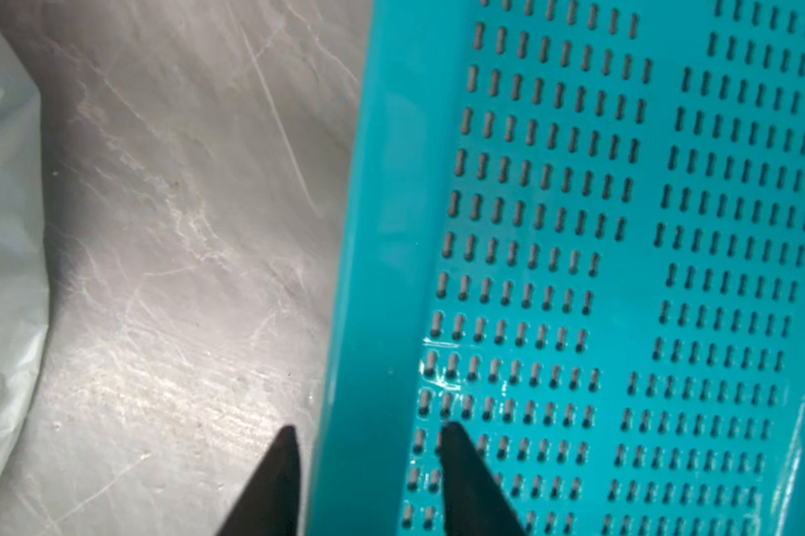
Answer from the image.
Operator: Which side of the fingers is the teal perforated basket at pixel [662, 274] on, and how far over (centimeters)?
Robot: Estimate: 11.6 centimeters to the right.
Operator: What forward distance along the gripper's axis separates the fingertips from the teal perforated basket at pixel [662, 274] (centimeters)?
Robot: Roughly 8.0 centimeters.
